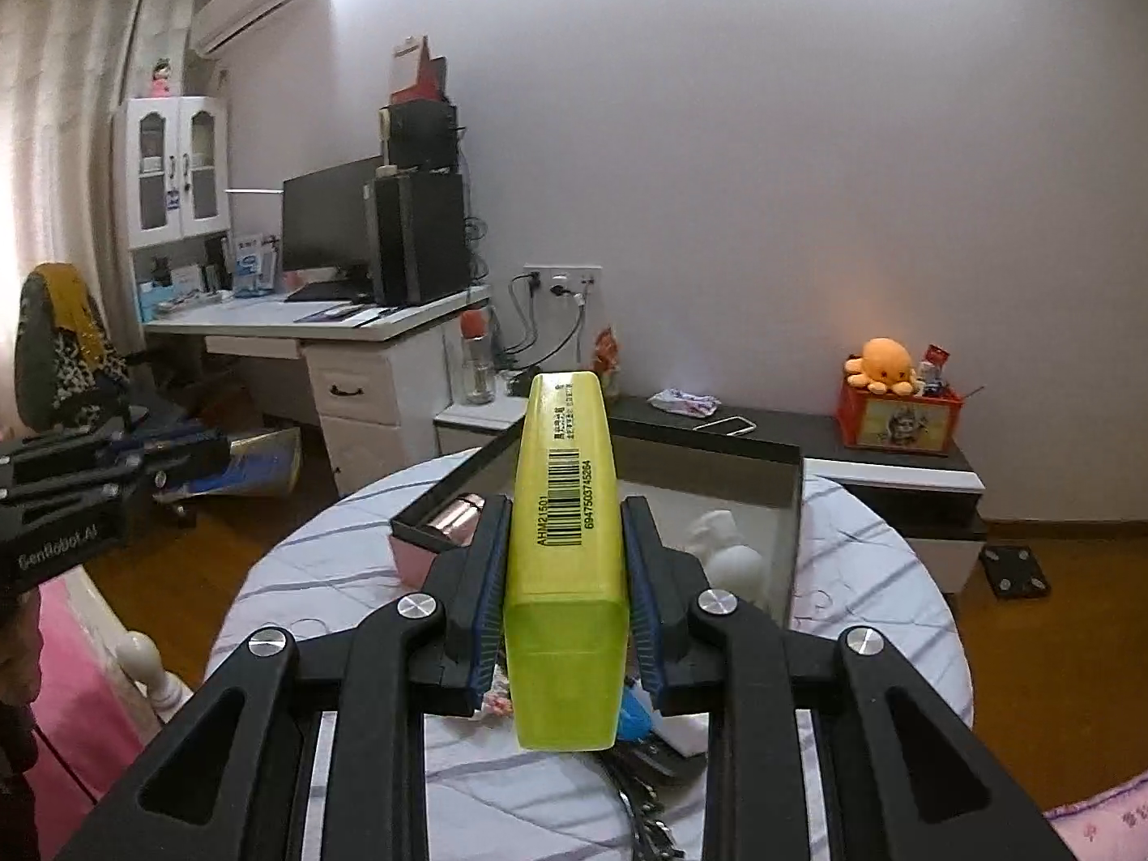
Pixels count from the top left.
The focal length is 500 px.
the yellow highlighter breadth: 2.3 centimeters
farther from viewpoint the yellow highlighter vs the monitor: The monitor
